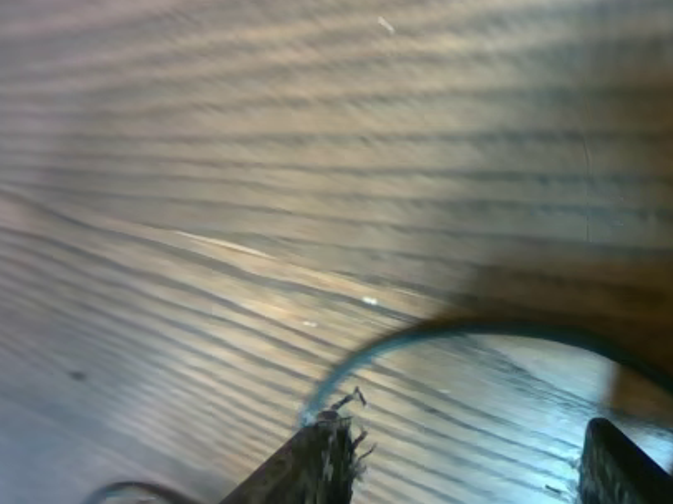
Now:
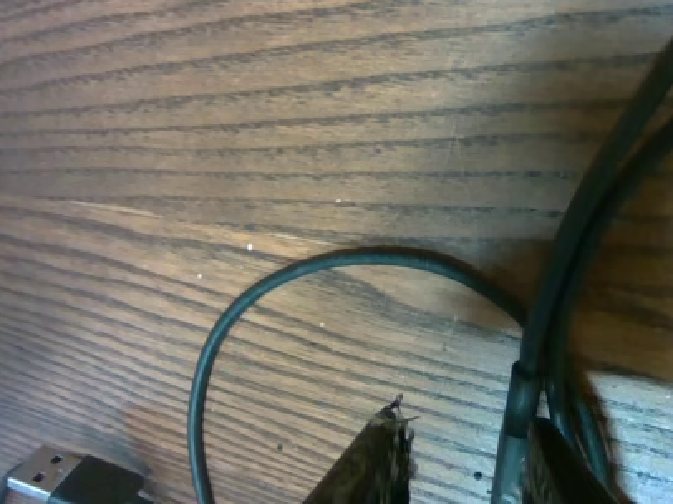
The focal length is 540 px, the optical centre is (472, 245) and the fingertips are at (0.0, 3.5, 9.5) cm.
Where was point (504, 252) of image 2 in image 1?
out of view
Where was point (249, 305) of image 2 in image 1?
[365, 361]
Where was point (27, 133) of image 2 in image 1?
[137, 158]
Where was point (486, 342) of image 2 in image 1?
[639, 433]
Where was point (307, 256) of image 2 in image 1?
[437, 317]
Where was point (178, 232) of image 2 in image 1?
[290, 276]
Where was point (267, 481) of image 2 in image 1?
out of view
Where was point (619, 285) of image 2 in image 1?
out of view
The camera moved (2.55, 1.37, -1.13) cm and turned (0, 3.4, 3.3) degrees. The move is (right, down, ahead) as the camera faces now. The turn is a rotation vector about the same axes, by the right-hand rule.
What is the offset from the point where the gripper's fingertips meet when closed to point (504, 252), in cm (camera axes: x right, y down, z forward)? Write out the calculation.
Match in image 1: out of view, so can't triangulate
Depth by eye ≈ 11.1 cm
Right of the camera = (x - centre x) · depth / focal length = (504 - 472) · 11.1 / 540 = 0.7 cm
Down from the camera = (y - centre y) · depth / focal length = (252 - 245) · 11.1 / 540 = 0.1 cm
Offset = (right, down, depth) - fingertips = (0.7, 0.1, 11.1) - (0.0, 3.5, 9.5) = (0.7, -3.4, 1.6) cm
Between the fingers? no
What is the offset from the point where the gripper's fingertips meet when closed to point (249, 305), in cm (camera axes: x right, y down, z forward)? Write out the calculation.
Match in image 1: (365, 361)
Lens distortion: small
Corrected for the turn = (365, 361) rotated by (0, -3.4, -3.3) degrees = (338, 370)
Parallax in x = 338 - 249 = 89 px
Pixels from centre = 338 - 472 = -134 px
Depth = (focal length · move right - pixels from centre · move ahead) / parallax = (540 · 2.55 - (-134) · (-1.13)) / 89 = (1377 - 151.42) / 89 = 1225.58 / 89 = 13.8 cm
Right of the camera = (x - centre x) · depth / focal length = (249 - 472) · 13.8 / 540 = -5.7 cm
Down from the camera = (y - centre y) · depth / focal length = (305 - 245) · 13.8 / 540 = 1.5 cm
Offset = (right, down, depth) - fingertips = (-5.7, 1.5, 13.8) - (0.0, 3.5, 9.5) = (-5.7, -2.0, 4.3) cm
Between the fingers? no
